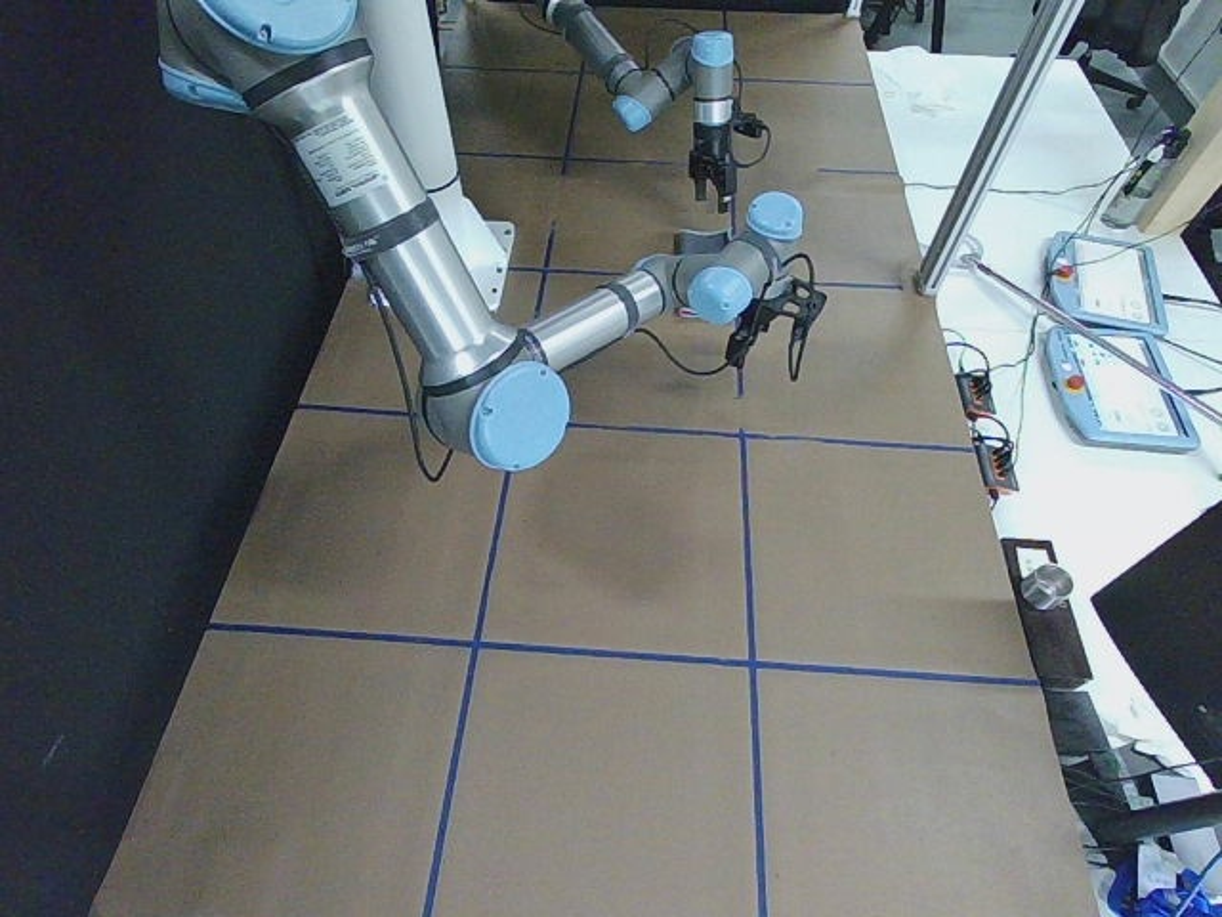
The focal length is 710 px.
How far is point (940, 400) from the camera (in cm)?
128.2
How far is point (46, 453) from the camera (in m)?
0.810
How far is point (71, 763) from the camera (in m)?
0.913
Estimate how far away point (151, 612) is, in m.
1.052
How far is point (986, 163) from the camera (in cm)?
119.1
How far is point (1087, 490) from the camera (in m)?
1.294
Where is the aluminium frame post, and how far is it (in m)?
(1045, 37), 1.026 m
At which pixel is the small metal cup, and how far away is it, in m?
(1049, 587), 1.084 m
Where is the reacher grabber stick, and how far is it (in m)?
(970, 253), 1.649 m
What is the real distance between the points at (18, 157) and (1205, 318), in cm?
209.0
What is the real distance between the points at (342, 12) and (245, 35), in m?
0.074
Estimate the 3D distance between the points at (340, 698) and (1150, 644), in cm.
108.5
